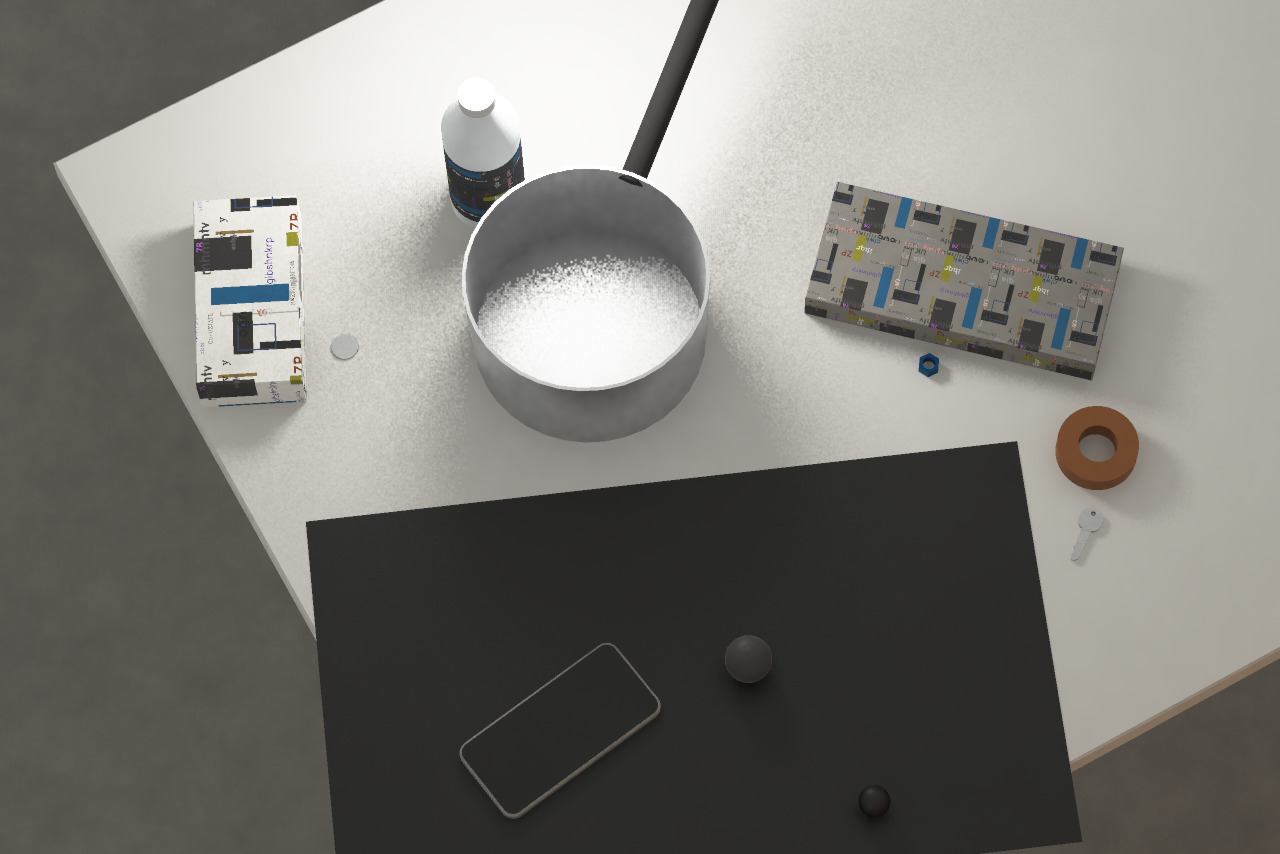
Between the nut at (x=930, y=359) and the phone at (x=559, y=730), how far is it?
44 centimeters
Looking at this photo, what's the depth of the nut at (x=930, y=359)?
335 centimeters
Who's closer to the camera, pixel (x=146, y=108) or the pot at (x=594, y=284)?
the pot at (x=594, y=284)
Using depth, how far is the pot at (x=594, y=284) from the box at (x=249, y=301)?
29 centimeters
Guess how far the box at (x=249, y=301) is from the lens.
334 centimeters
